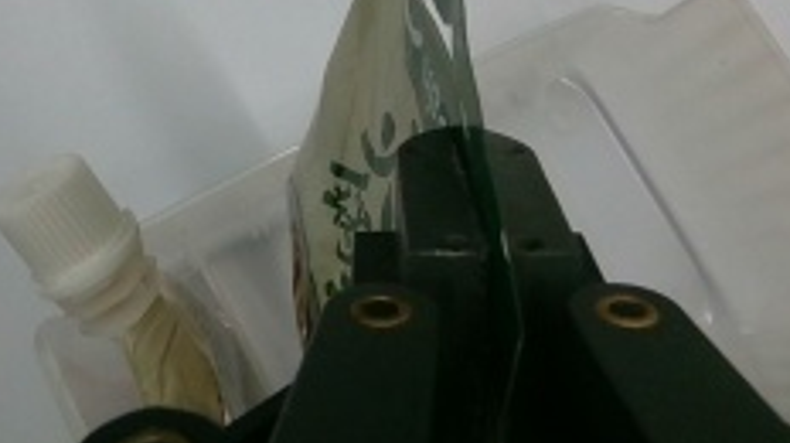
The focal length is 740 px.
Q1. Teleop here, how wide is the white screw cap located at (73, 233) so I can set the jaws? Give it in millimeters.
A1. approximately 18 mm

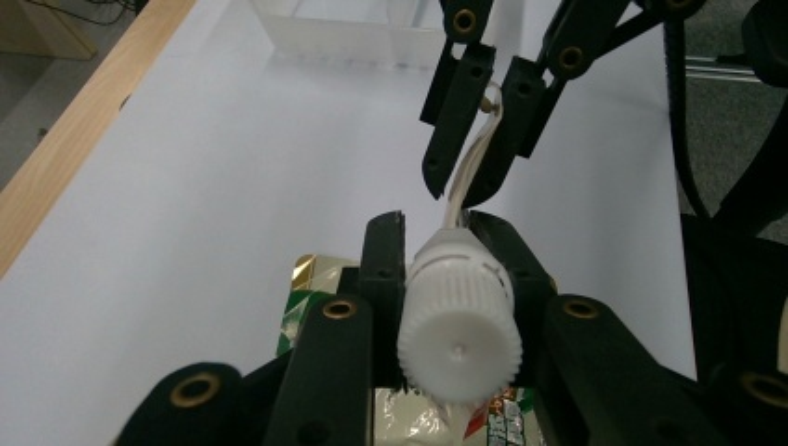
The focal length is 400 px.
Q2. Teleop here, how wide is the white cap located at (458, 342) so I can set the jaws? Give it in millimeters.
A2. approximately 20 mm

